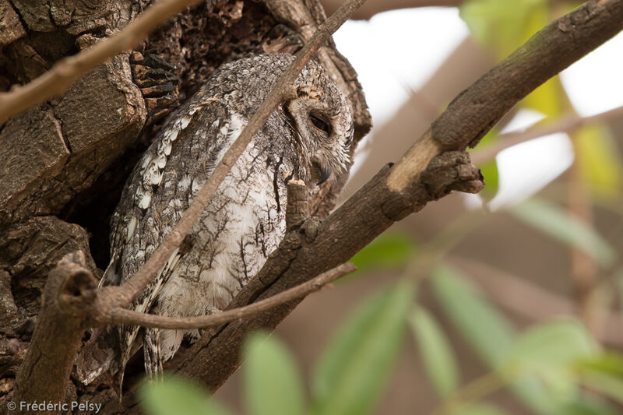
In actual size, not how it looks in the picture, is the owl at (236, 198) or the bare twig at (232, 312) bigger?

The owl.

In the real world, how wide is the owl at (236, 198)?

9 centimeters.

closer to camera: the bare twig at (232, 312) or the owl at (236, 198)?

The bare twig.

